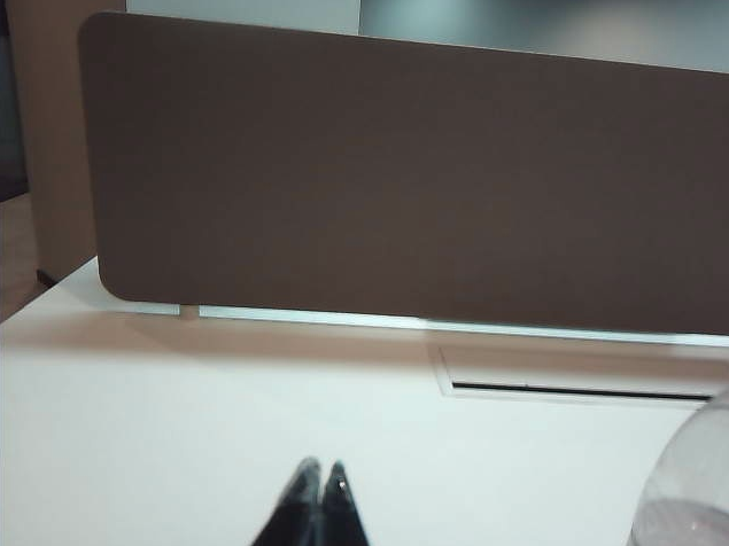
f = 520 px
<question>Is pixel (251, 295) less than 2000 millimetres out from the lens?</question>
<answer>yes</answer>
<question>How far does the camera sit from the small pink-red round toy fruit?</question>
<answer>I don't see the small pink-red round toy fruit anywhere in the frame.</answer>
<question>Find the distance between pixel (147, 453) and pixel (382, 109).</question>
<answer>about 411 millimetres</answer>
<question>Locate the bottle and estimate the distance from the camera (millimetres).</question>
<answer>(685, 493), 200 millimetres</answer>
